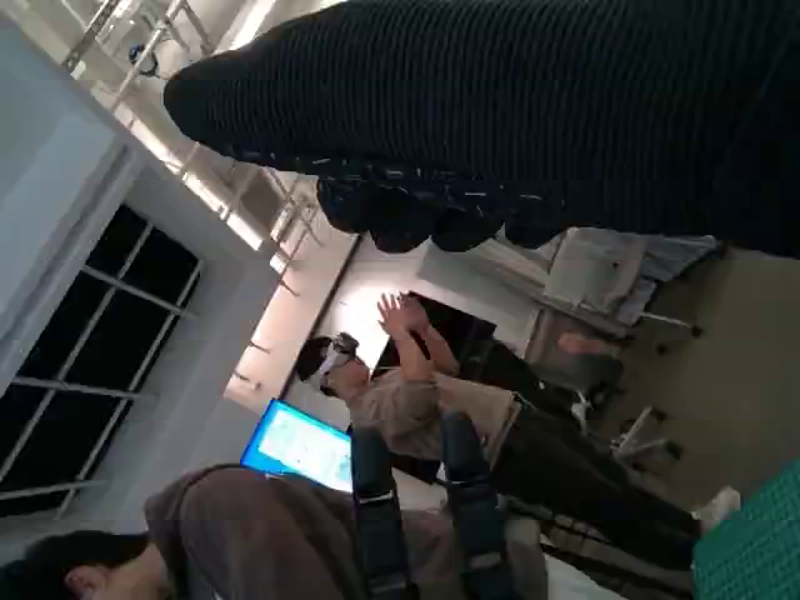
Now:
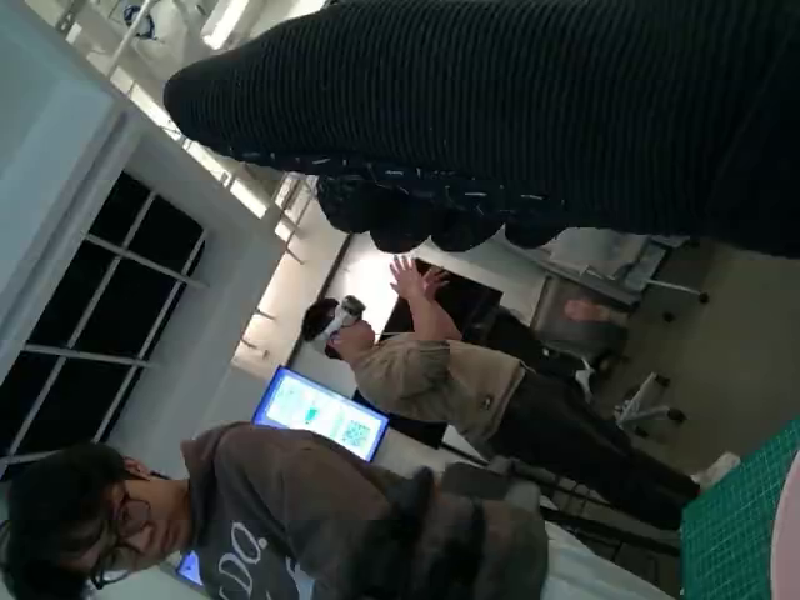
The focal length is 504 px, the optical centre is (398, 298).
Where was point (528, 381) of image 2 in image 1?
[523, 418]
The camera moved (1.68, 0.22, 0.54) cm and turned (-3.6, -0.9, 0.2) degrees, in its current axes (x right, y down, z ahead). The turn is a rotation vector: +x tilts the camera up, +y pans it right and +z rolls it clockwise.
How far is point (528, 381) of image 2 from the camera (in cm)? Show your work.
Same point in image 1: (523, 418)
Lens distortion: small
Corrected for the turn = (523, 418) rotated by (3.6, 0.9, -0.2) degrees = (530, 385)
Parallax in y = 385 − 381 = 4 px, too small to triangulate
Depth ≈ 136.6 cm
